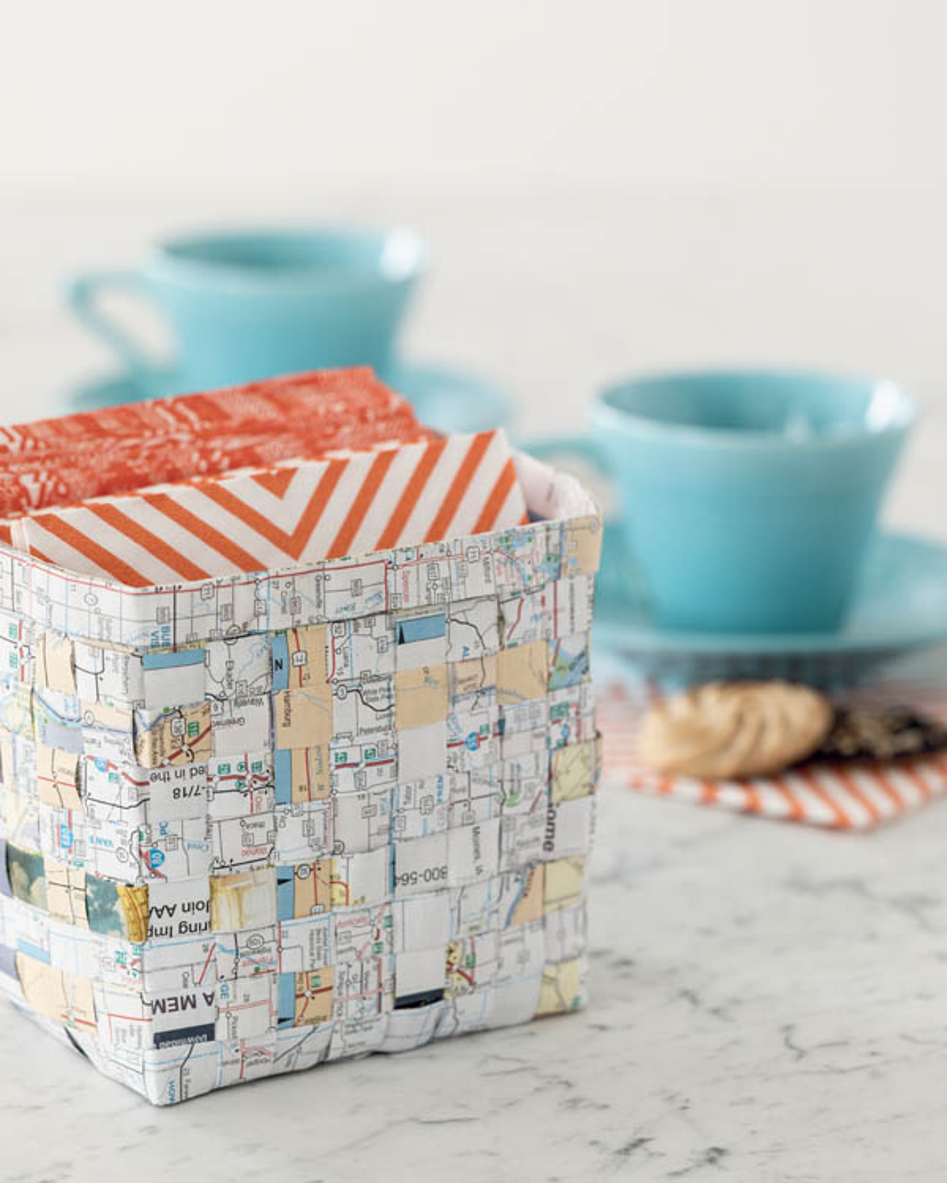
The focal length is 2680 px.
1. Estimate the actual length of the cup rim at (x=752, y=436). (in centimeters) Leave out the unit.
9.5
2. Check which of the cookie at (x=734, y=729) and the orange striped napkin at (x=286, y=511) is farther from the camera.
cookie
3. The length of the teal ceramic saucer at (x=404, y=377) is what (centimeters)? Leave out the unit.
15.5
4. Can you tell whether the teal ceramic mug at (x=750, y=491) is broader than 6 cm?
Yes.
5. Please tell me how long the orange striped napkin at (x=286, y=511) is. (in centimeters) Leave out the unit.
11.2
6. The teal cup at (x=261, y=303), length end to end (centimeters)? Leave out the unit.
11.5
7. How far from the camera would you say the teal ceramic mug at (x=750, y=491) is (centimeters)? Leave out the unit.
77.4
